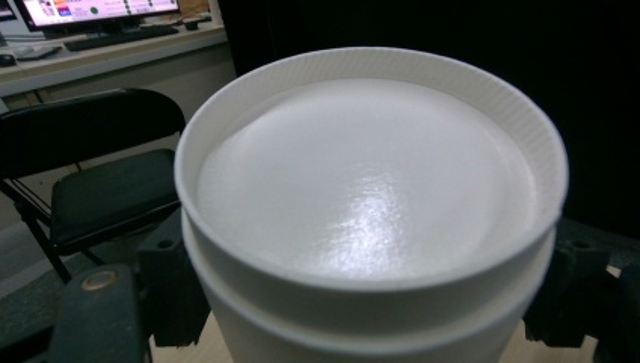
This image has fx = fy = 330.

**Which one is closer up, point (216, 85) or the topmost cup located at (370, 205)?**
topmost cup located at (370, 205)

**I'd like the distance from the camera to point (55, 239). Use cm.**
89.8

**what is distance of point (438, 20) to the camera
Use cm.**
96.8

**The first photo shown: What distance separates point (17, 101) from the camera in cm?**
111.4

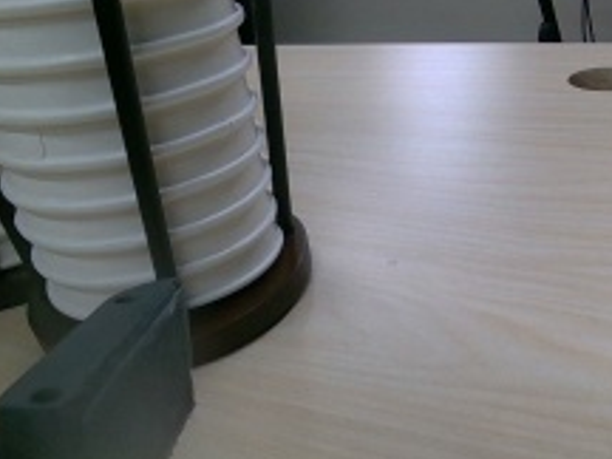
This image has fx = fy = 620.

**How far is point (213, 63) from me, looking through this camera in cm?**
19.1

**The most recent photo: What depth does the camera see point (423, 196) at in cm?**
28.6

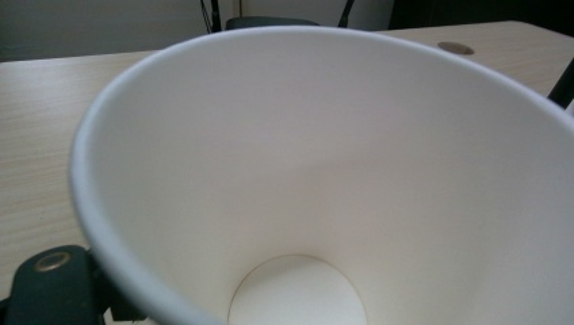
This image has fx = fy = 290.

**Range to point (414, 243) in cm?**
9.7

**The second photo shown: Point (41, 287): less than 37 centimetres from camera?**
Yes.

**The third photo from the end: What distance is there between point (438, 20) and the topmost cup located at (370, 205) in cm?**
106.9

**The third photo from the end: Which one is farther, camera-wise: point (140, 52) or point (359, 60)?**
point (140, 52)

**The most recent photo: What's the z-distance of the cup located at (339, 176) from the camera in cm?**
10.6

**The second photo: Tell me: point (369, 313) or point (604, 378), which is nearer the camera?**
point (604, 378)

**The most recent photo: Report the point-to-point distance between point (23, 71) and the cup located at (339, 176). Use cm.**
33.8

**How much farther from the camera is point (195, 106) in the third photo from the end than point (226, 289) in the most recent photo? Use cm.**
151.6

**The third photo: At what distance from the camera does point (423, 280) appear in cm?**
9.3

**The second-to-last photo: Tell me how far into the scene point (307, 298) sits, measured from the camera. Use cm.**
23.2

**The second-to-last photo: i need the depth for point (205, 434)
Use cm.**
18.1

